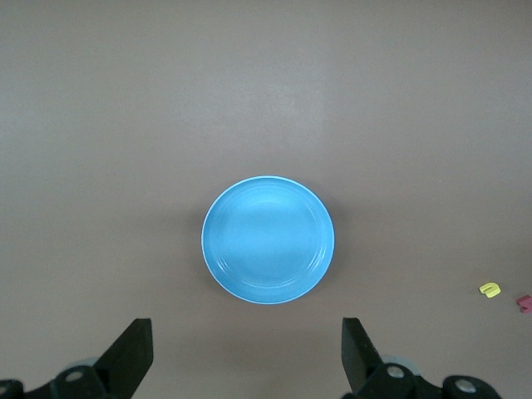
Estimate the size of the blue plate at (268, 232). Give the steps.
Physical size ≈ 19.6 cm
Edge pixels: (202, 240), (333, 240)
Apparent size = 333 - 202 = 131 px
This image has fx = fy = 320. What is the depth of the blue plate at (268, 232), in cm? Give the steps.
Distance from the camera = focal length * physical size / apparent size = 320 * 19.6 / 131 = 47.9 cm
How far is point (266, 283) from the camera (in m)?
0.51
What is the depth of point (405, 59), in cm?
46.2
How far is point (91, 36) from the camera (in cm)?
45.7
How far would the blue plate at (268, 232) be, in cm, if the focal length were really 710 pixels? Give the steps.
Distance from the camera = focal length * physical size / apparent size = 710 * 19.6 / 131 = 106.2 cm
